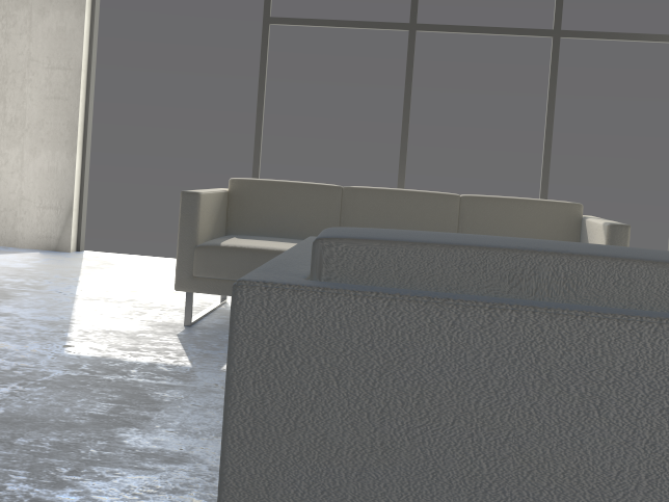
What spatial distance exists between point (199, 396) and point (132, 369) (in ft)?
1.28

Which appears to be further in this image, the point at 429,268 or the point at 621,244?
the point at 621,244

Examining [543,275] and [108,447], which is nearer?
[543,275]

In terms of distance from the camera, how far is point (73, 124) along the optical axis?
6417mm

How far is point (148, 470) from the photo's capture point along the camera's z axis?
217 cm

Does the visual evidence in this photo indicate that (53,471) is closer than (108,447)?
Yes

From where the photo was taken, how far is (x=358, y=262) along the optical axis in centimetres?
117

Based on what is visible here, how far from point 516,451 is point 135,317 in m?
3.23

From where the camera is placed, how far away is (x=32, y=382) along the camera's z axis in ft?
9.38

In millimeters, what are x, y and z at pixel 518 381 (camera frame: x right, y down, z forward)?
(213, 151, 1098)

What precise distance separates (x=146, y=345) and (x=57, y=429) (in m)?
1.15

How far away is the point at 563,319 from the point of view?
3.57ft

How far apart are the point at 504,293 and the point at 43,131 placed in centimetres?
584

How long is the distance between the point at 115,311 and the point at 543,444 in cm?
340

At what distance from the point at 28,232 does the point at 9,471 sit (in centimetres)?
471

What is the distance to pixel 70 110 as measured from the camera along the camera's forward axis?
6413 mm

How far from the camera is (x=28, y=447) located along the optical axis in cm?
225

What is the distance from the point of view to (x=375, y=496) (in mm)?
1125

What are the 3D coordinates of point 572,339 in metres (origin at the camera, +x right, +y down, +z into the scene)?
(0.27, 0.10, 1.09)

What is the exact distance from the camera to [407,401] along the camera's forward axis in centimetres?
111

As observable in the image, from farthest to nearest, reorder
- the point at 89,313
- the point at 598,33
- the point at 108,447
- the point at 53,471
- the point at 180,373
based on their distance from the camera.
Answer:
1. the point at 598,33
2. the point at 89,313
3. the point at 180,373
4. the point at 108,447
5. the point at 53,471

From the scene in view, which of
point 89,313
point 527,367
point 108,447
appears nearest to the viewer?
point 527,367

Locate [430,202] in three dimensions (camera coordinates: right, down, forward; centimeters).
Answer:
(46, -24, 447)
